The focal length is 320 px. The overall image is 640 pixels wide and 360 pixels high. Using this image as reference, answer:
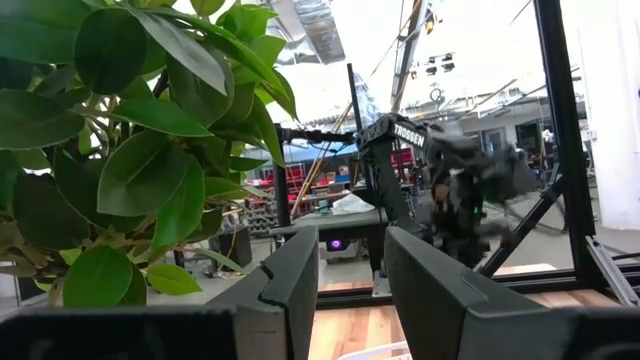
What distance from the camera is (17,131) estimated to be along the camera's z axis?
0.077 metres

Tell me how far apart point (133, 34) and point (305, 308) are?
93 millimetres

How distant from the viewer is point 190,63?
96 mm

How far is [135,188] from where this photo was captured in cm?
9.0

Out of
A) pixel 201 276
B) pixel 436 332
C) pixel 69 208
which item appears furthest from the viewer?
pixel 201 276

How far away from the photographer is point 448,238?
546 millimetres

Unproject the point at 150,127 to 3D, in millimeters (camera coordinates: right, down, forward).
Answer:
(-49, -16, 91)

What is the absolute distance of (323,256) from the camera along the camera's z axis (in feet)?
11.702

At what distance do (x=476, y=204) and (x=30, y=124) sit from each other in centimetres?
56.3

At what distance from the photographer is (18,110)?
8.0 cm

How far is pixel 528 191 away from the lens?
0.496m

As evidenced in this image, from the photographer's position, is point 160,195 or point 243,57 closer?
point 160,195

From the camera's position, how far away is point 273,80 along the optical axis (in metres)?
0.137

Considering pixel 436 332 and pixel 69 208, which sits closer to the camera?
pixel 436 332

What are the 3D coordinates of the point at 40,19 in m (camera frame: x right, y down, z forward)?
(-0.084, -0.048, 0.095)

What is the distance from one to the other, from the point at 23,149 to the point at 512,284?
0.790 m

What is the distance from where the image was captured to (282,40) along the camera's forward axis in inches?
5.57

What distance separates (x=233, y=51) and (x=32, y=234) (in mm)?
98

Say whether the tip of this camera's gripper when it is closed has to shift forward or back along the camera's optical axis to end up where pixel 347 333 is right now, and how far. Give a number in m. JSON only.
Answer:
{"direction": "forward", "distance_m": 0.495}

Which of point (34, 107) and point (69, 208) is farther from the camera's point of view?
point (69, 208)

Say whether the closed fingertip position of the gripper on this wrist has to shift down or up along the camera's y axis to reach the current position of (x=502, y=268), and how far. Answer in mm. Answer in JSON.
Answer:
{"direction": "down", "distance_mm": 186}

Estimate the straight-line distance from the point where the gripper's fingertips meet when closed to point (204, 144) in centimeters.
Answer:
7.2

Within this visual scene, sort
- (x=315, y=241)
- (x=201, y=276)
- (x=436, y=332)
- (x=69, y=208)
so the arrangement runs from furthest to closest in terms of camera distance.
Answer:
(x=201, y=276) > (x=69, y=208) > (x=315, y=241) > (x=436, y=332)

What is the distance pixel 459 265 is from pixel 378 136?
0.721 m

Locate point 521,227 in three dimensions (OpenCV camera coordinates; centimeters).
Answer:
(40.5, 9.1, 65.5)

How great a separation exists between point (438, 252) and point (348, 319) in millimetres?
640

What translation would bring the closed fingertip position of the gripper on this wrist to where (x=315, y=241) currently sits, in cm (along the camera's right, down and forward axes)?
(-1.2, -0.3, -1.9)
